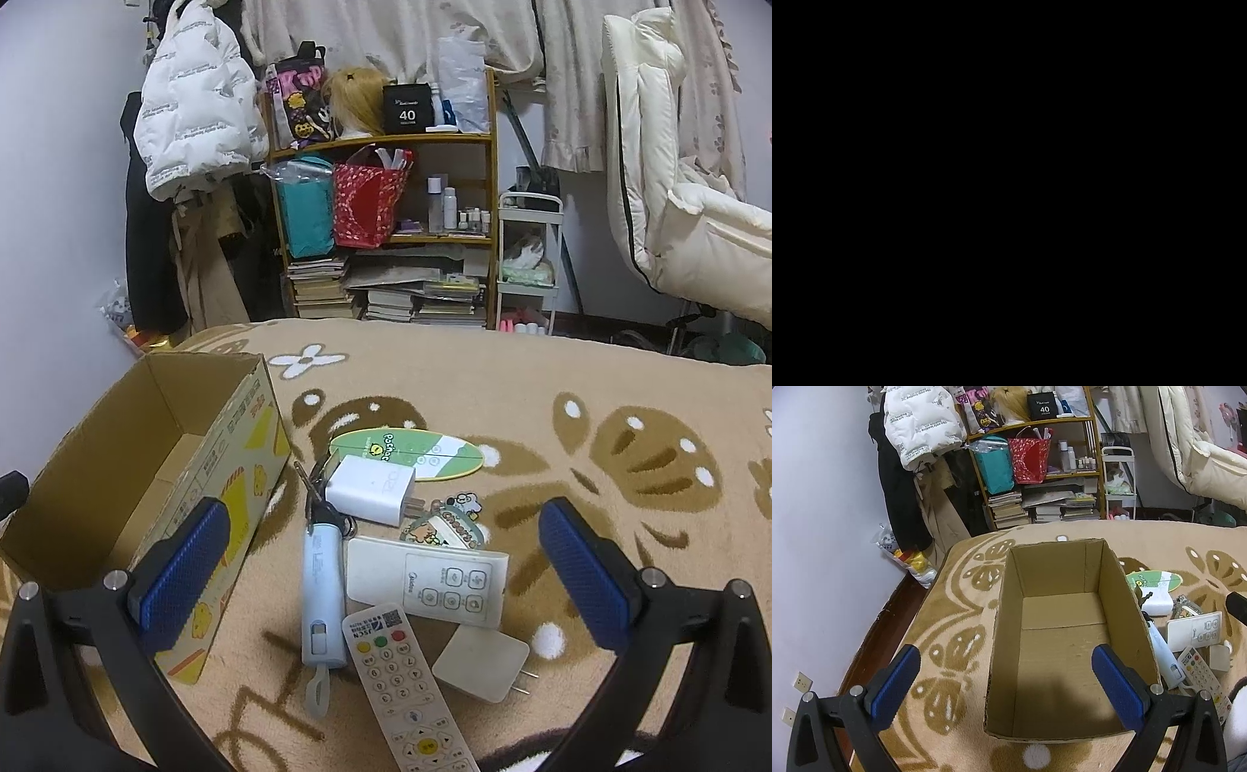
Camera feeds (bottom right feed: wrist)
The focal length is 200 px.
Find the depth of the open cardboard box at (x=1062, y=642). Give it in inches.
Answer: 11.2
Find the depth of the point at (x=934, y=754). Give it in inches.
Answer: 7.6
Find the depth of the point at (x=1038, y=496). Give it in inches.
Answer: 44.8
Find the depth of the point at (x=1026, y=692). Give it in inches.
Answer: 9.4
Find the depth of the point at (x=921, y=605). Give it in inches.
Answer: 18.4
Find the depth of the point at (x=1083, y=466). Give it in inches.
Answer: 40.0
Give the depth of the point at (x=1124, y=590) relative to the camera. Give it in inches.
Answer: 8.3
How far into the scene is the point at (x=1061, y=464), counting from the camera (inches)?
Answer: 41.4
